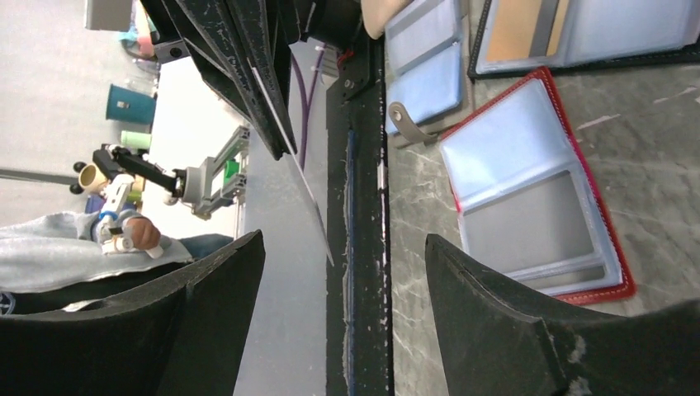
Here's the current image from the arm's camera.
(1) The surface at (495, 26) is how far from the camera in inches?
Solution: 10.9 inches
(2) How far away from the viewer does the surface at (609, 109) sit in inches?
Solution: 8.5 inches
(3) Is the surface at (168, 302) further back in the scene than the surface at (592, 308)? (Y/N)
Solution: N
